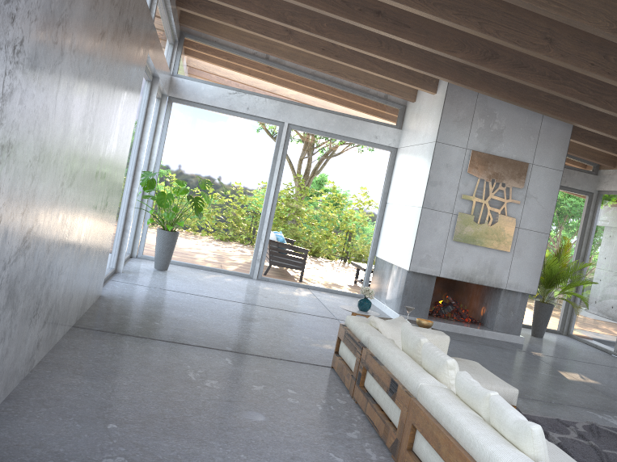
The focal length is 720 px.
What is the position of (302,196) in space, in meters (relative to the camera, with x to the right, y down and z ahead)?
(-0.09, -0.58, 12.22)

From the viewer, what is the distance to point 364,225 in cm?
1241

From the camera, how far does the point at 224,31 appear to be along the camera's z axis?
37.1 ft

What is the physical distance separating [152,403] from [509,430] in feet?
7.57

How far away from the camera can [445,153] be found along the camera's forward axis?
33.8ft

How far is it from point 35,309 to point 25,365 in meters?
0.36

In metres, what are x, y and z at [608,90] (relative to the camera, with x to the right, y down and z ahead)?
(3.71, -1.74, 8.69)

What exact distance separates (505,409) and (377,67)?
7788 mm

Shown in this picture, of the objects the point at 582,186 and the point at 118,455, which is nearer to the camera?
the point at 118,455

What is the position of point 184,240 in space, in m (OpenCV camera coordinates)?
(-2.04, 0.15, 12.00)

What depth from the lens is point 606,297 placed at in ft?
39.4

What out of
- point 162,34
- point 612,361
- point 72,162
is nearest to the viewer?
point 72,162

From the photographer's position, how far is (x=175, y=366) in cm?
560

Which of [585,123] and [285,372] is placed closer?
[285,372]

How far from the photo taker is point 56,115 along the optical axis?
4.07 m

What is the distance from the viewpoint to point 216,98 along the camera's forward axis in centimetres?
1186

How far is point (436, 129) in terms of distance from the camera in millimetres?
10356

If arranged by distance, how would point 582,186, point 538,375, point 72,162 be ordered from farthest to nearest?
1. point 582,186
2. point 538,375
3. point 72,162

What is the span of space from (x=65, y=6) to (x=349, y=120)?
8.64 m

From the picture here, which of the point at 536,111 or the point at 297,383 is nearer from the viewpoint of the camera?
the point at 297,383

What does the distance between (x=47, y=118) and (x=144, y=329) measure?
318 cm

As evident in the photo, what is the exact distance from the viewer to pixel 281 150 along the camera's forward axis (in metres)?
12.1

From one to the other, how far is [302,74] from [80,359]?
7.77 meters
